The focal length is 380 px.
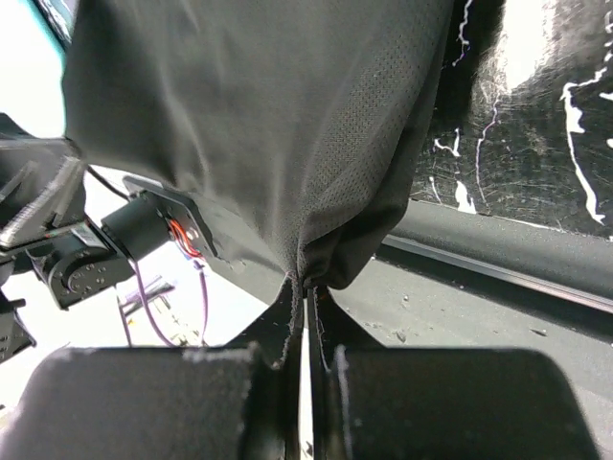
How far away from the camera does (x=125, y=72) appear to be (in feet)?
0.768

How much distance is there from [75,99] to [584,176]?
10.98 inches

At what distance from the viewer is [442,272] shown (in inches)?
6.96

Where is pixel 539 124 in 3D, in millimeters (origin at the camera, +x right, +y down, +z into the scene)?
(67, -32, 109)

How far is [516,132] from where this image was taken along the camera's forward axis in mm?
115

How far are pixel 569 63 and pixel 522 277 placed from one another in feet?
0.265

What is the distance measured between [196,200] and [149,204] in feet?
0.297

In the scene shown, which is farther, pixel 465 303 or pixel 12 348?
pixel 12 348

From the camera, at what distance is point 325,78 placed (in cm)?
14.7

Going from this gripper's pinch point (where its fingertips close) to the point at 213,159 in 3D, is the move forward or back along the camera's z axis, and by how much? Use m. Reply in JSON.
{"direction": "forward", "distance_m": 0.079}

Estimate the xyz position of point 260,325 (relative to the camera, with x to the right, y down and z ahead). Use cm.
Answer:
(-1.3, 2.3, 9.4)

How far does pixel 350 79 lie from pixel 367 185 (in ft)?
0.128

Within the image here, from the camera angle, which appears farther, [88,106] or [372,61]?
[88,106]

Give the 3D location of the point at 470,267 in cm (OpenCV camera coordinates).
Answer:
(7.0, 1.5, 16.3)

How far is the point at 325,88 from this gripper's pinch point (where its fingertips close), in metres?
0.078

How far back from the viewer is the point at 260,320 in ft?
0.320

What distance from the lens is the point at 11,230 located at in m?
0.230

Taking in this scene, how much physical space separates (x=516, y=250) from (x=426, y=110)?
63 mm

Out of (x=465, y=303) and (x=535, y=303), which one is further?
(x=465, y=303)

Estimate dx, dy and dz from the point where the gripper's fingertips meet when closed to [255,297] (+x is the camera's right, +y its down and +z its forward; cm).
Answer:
(-5.6, 4.7, 24.5)

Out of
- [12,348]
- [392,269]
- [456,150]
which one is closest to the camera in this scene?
[456,150]

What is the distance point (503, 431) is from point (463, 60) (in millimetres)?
113

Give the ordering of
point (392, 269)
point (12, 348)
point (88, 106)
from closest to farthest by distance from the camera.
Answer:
point (392, 269), point (88, 106), point (12, 348)

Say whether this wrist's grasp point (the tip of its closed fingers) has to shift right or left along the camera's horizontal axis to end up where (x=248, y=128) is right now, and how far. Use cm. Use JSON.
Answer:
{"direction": "left", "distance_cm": 3.1}

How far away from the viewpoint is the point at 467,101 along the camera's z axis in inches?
4.73

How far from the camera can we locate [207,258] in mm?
436

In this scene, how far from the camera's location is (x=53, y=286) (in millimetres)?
339
